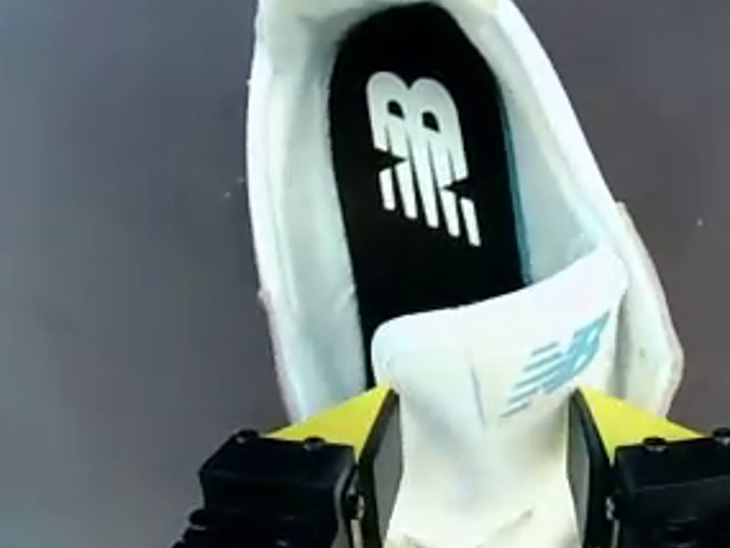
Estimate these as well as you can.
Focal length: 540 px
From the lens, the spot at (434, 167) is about 17 centimetres away.
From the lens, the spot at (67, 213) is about 25 centimetres away.
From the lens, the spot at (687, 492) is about 7 centimetres away.
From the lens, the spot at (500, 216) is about 16 centimetres away.
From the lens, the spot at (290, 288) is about 14 centimetres away.
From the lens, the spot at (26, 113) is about 25 centimetres away.
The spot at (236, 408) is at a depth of 24 centimetres.
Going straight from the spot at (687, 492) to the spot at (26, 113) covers 32 centimetres.
